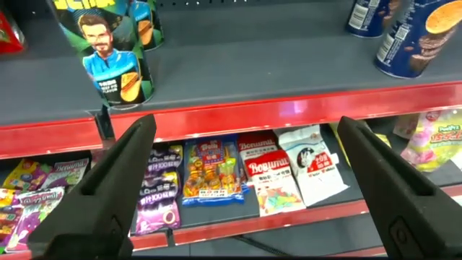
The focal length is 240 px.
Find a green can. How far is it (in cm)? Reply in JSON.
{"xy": [95, 21], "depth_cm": 21.5}
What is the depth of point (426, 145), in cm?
65.3
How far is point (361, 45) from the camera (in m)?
0.391
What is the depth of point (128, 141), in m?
0.106
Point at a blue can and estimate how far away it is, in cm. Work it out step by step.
Position in the image: (417, 36)
Endpoints: (398, 19), (440, 50)
Size in the image = √((440 - 398)² + (50 - 19)²) = 52 px
Actual size ≈ 6.3 cm
Distance from the camera = focal length · actual size / size in the image = 240 · 6.3 / 52 = 29.1 cm
